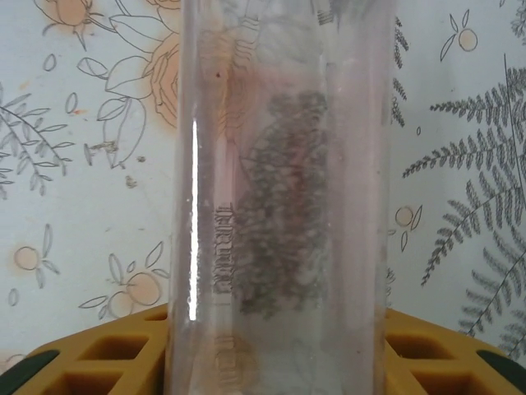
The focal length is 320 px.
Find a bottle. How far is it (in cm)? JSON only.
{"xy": [276, 308], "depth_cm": 12.2}
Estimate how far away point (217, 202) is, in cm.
11.9
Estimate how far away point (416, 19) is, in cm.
12.4
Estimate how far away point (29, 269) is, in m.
0.12
